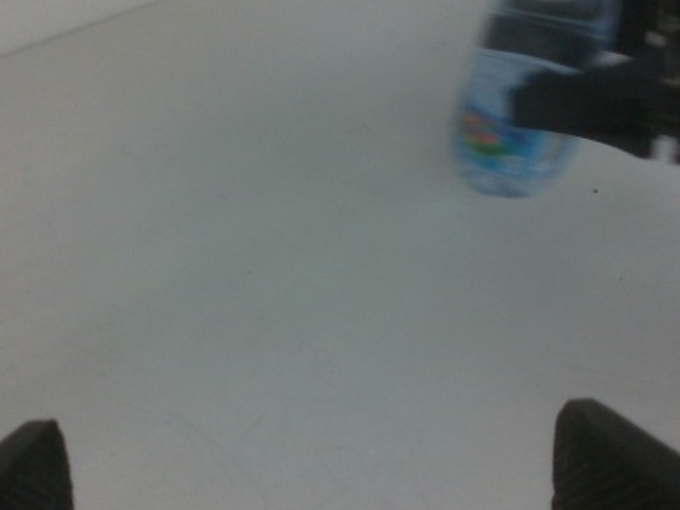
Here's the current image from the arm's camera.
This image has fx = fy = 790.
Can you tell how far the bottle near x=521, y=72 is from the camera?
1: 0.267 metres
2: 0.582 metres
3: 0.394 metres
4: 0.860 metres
3
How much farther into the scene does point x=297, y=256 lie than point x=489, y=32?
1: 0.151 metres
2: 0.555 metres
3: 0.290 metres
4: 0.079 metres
4
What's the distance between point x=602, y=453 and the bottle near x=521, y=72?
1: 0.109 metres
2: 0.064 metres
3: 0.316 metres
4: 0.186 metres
3
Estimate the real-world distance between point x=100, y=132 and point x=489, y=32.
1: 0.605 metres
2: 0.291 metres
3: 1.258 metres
2
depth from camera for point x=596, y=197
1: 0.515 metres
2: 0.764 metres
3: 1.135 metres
1
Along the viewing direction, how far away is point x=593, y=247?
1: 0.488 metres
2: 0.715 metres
1
